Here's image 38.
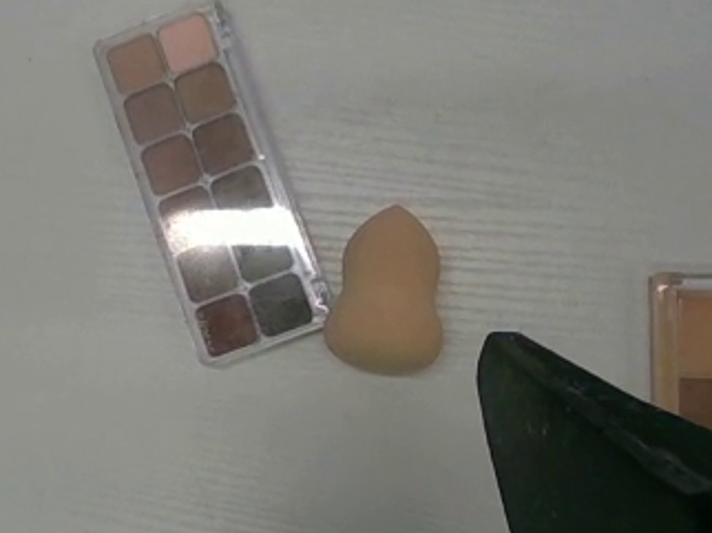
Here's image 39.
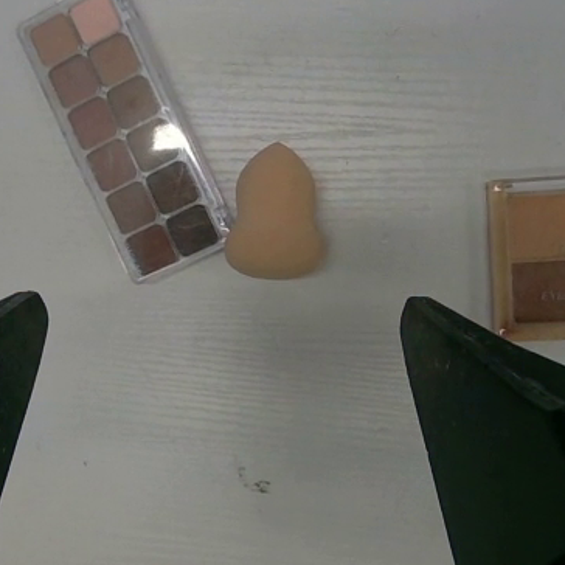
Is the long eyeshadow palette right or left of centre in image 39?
left
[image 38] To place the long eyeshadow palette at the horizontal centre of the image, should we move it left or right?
right
